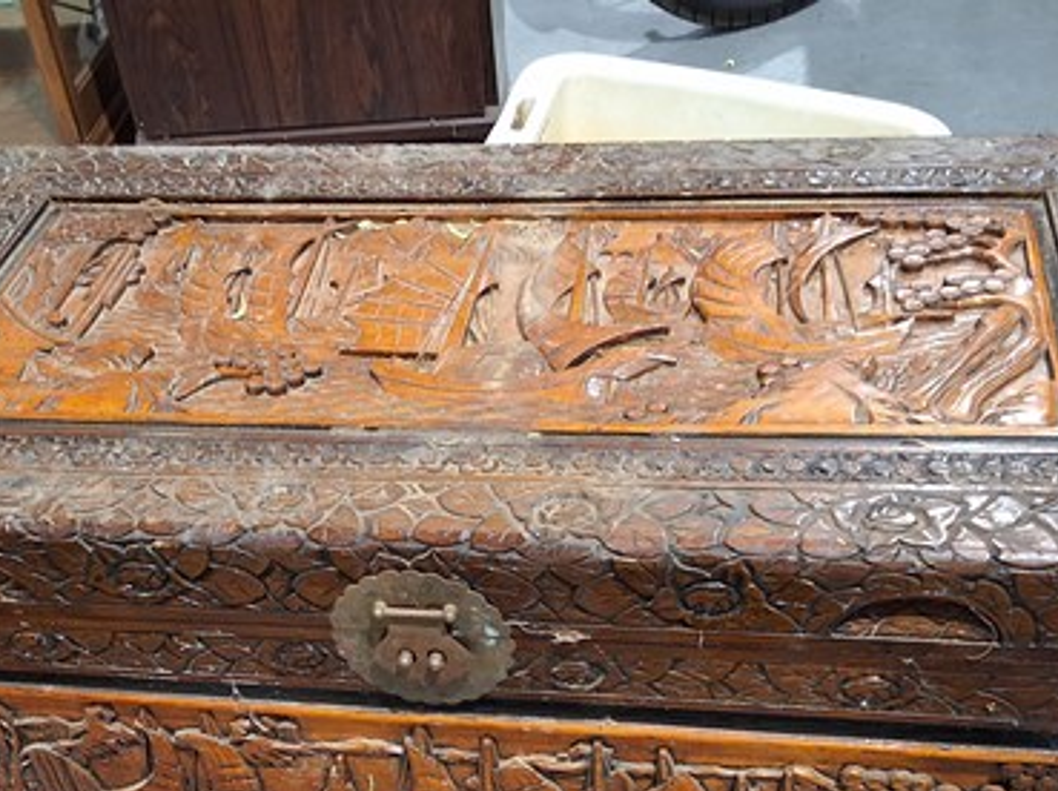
the brass lock plate longest visible dimension - 0.11 m
nearer of the white plastic tub and the chest lid - the chest lid
